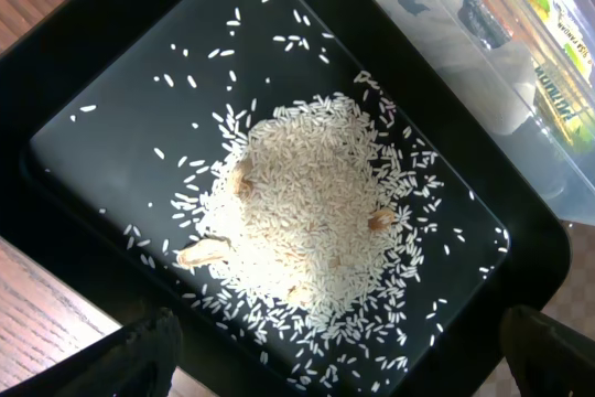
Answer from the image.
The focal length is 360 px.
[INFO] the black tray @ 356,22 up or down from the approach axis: up
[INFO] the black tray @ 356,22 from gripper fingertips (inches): 6.4
